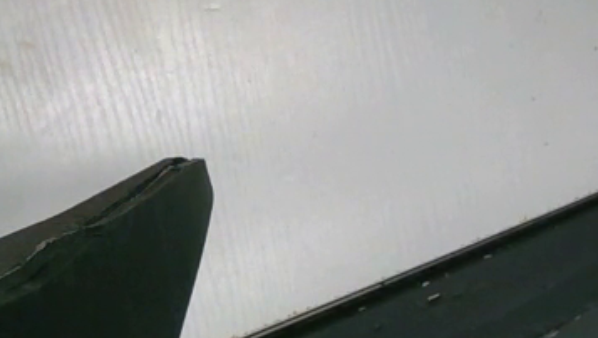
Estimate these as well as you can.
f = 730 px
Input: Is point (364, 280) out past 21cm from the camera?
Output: Yes
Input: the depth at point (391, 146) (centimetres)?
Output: The depth is 37.8cm.
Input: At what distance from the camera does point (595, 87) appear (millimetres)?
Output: About 441mm from the camera.
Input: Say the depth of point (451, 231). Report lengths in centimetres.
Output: The depth is 40.0cm.
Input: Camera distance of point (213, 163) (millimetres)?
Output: About 338mm from the camera.
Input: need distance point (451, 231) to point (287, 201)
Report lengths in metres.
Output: Looks like 0.101m.
